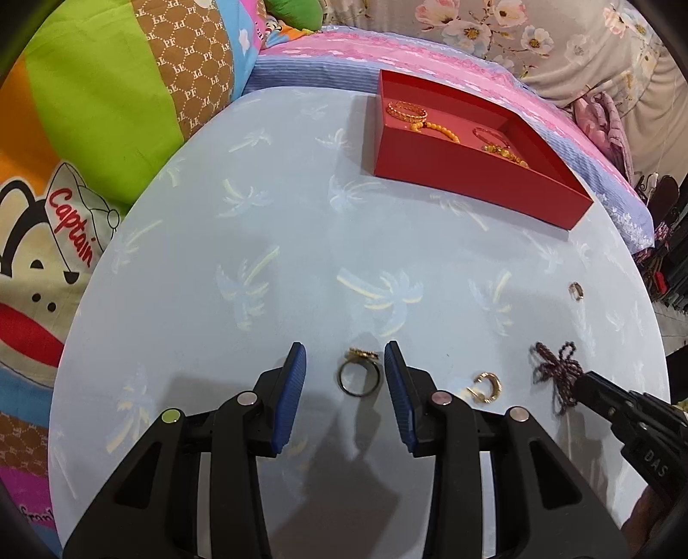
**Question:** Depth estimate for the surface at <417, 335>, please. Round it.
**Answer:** 14 cm

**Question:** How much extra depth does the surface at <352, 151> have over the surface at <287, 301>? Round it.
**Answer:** 9 cm

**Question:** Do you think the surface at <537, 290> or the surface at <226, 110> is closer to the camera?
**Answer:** The surface at <537, 290>

